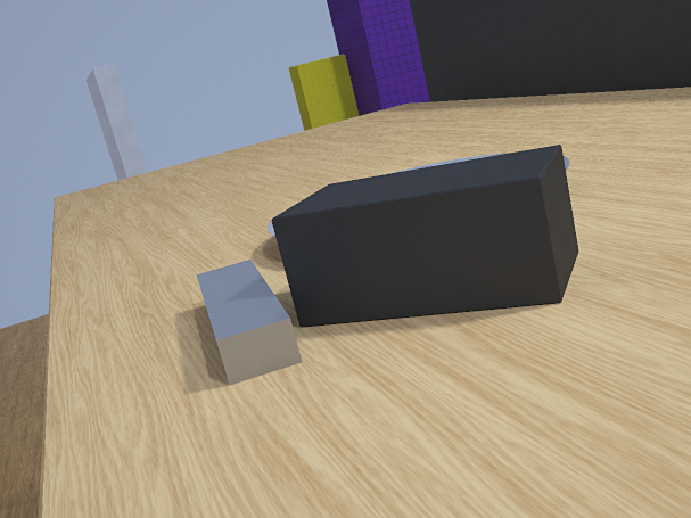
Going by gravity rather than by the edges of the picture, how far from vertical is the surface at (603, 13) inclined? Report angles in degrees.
0

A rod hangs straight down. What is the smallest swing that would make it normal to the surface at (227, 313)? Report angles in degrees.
0

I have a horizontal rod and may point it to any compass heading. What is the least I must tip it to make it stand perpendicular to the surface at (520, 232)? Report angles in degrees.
0

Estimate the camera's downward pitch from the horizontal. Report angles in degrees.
14

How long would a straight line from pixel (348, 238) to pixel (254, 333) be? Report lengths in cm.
6.6

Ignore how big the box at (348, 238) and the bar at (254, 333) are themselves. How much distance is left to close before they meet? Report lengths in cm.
0.8

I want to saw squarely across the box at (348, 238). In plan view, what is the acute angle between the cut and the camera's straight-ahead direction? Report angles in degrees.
22

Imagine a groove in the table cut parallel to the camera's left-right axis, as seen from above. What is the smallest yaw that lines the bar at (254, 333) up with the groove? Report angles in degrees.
76

